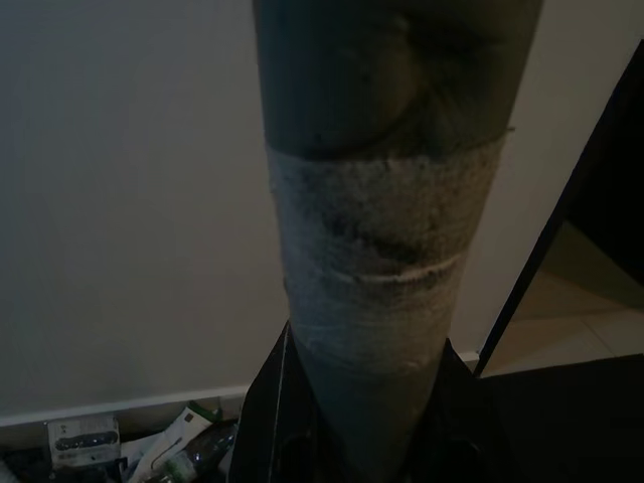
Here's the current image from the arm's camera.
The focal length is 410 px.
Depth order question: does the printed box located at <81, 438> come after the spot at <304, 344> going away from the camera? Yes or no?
yes

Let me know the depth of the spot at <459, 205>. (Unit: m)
0.061

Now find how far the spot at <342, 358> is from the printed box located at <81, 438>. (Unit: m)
0.871

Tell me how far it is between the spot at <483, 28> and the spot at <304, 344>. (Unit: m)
0.052

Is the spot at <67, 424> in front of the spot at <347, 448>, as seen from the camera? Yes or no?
no

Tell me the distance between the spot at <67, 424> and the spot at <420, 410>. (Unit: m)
0.867

